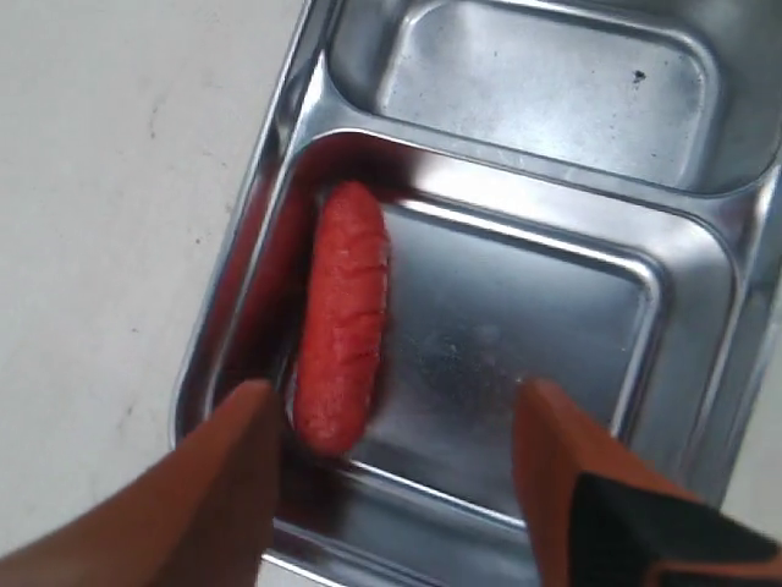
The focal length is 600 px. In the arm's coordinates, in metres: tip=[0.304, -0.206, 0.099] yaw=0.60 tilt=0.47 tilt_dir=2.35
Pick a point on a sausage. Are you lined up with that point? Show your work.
Sausage: pixel (348, 278)
Spot straight below the gripper: (420, 380)
Gap right in the picture: about -0.023 m
Gap up in the picture: about 0.036 m
Picture right, in the arm's axes = (cos(yaw), sin(yaw)) = (cos(0.60), sin(0.60)) = (0.825, 0.565)
Picture up, in the arm's axes = (-sin(yaw), cos(yaw)) = (-0.565, 0.825)
Move = gap right * picture right + gap up * picture up = -0.023 * (0.825, 0.565) + 0.036 * (-0.565, 0.825) = (-0.039, 0.017) m
New position = tip + move = (0.304, -0.206) + (-0.039, 0.017) = (0.265, -0.189) m
Distance to move = sqrt((-0.039)^2 + 0.017^2) = 0.043 m
Lined up (within 0.02 m)? 0.043 >= 0.02, so no
